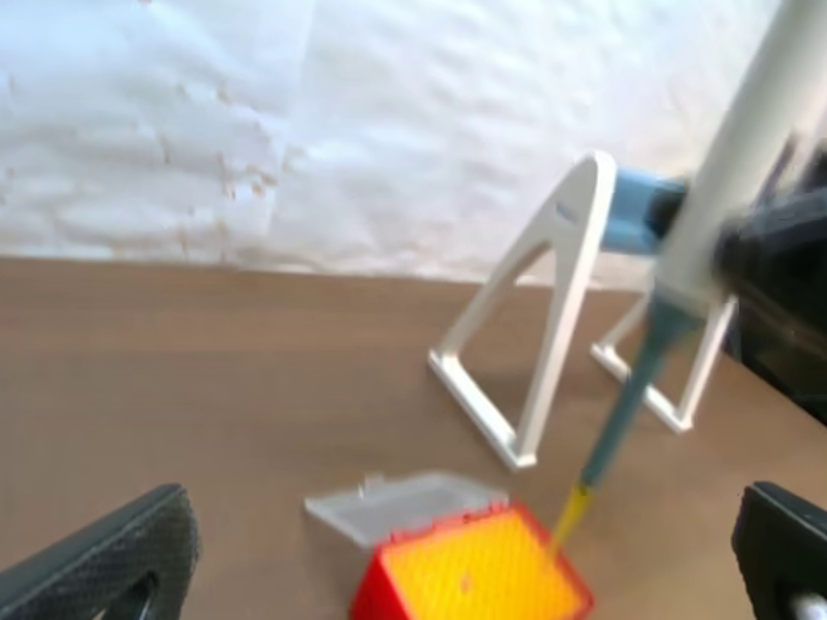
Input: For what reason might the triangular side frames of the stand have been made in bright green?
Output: The triangular side frames of the stand are white rather than bright green.
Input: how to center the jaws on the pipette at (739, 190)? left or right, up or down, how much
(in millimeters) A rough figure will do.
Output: The offset is 81 mm right and 32 mm up.
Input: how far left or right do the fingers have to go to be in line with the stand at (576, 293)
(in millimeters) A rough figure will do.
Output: 81 mm right or so.
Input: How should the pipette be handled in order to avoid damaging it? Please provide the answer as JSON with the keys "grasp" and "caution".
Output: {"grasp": "Hold it firmly by the thick upper body.", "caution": "Avoid bending or knocking the slender lower end."}
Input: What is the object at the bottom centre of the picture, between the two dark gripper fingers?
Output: A pipette tip box
